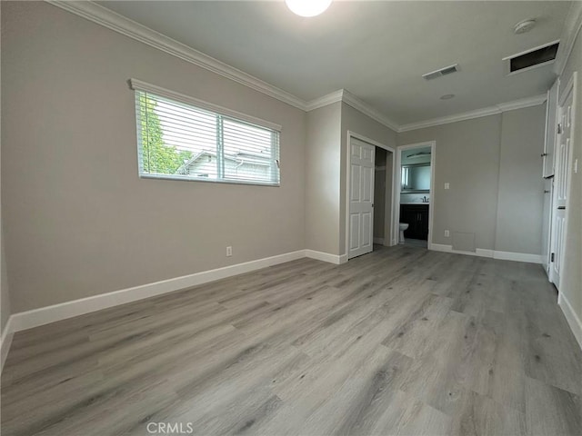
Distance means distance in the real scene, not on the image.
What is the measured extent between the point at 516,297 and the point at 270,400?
2.65 m

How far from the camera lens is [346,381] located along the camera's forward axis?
123 centimetres

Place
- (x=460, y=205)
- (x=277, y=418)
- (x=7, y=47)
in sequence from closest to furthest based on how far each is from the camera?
(x=277, y=418)
(x=7, y=47)
(x=460, y=205)

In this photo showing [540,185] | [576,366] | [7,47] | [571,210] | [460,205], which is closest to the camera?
[576,366]

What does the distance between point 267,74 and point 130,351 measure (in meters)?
3.13

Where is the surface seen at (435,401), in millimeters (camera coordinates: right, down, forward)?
(692, 885, 1107)

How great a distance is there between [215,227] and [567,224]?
345cm

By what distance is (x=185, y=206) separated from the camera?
2541 mm

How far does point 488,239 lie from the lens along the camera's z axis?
4.02m

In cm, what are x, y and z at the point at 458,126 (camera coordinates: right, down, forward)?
(310, -169, 427)

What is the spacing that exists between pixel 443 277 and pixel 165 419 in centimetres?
315

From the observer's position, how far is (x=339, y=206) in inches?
140

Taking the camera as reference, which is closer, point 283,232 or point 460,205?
point 283,232

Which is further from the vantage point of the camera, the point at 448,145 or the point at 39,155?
the point at 448,145

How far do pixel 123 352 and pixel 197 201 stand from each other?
5.15ft

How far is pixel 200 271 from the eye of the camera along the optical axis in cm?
269

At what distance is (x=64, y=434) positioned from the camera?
950mm

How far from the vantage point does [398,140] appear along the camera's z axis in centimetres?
496

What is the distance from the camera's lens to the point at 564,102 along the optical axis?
7.87ft

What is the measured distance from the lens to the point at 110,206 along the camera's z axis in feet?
6.77

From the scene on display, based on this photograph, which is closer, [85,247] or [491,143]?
[85,247]

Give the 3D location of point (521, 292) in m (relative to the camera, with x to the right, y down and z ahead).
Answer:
(2.45, 0.79, 2.45)

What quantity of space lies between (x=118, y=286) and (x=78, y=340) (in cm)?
58
